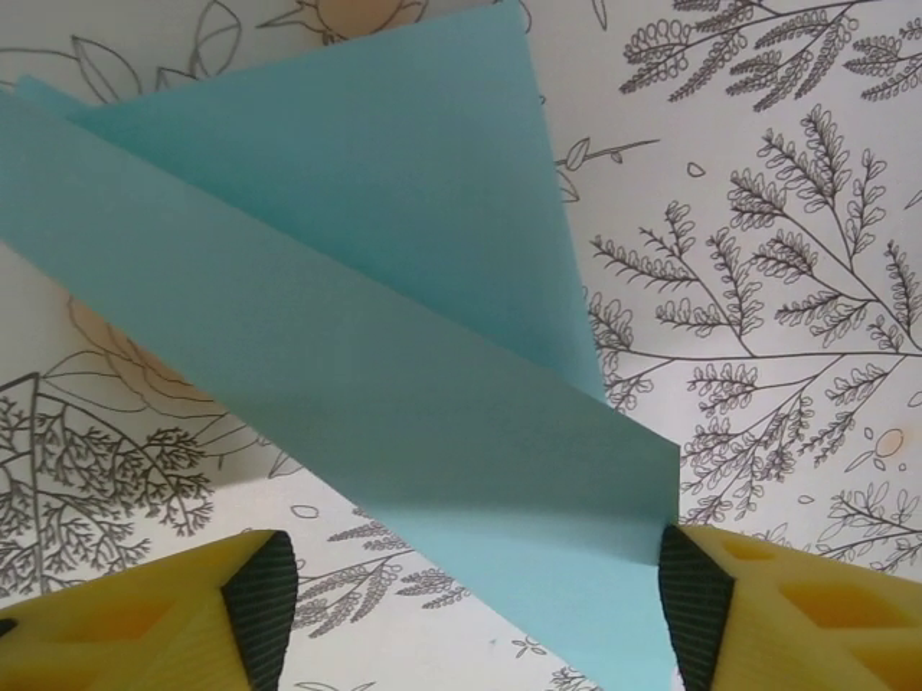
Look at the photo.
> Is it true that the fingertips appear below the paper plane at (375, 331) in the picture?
yes
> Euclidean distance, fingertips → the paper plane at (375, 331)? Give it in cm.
4.1 cm
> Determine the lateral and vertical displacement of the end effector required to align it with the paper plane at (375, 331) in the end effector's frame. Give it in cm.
left 1.6 cm / up 3.7 cm
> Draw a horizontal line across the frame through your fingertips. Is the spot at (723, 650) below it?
yes
